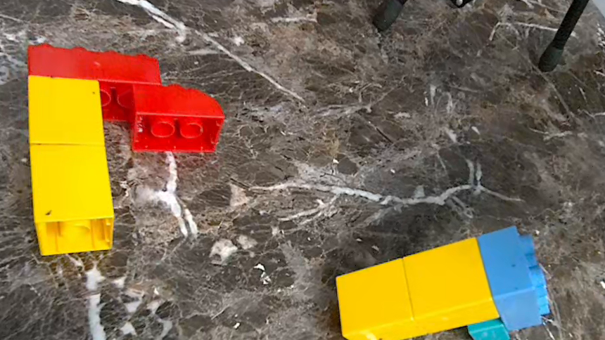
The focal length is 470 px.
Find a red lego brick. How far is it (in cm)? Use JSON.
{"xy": [181, 116], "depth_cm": 25.9}
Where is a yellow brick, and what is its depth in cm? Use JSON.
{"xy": [63, 102], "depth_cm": 23.2}
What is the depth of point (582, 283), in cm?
37.5
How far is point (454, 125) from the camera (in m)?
0.402
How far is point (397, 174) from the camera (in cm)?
34.7
